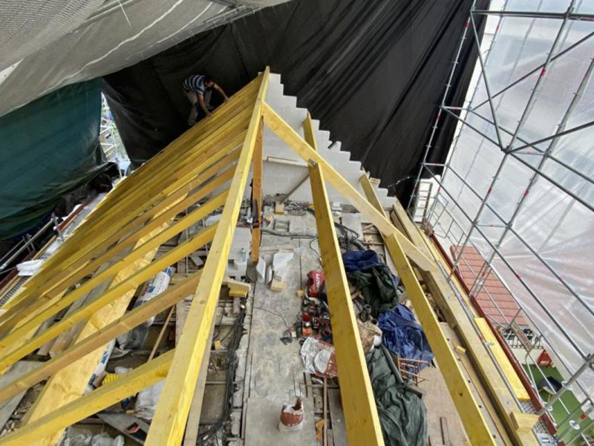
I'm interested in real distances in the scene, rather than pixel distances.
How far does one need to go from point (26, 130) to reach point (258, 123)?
342 centimetres

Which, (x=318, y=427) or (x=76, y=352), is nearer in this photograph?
(x=76, y=352)

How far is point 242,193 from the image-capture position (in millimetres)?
2146

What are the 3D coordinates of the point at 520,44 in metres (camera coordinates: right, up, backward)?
(3.65, 2.93, -5.14)

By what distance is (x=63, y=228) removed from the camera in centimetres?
563

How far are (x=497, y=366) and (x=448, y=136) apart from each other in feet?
16.0

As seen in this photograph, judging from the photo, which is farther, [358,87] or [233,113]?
[358,87]

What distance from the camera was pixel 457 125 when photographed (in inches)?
277

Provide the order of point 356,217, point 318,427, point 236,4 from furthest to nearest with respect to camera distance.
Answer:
point 356,217 → point 318,427 → point 236,4

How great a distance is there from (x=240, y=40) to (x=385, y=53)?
9.45 feet

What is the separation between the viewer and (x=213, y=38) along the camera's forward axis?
5938 mm

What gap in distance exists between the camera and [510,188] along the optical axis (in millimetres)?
5094

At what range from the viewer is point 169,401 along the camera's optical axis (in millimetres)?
938

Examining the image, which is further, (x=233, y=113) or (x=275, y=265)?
(x=275, y=265)

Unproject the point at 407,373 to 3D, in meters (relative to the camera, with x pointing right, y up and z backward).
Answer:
(1.56, -2.14, -4.46)

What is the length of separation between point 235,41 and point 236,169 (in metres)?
4.84

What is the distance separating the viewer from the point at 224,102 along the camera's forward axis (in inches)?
246

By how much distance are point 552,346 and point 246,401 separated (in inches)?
158

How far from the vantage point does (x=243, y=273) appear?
17.7 feet

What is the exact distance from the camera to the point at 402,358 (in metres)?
4.59

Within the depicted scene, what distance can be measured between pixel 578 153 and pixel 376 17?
4.12 meters

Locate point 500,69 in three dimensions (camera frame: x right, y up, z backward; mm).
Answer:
(3628, 2736, -5598)

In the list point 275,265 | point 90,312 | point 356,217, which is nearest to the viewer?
point 90,312
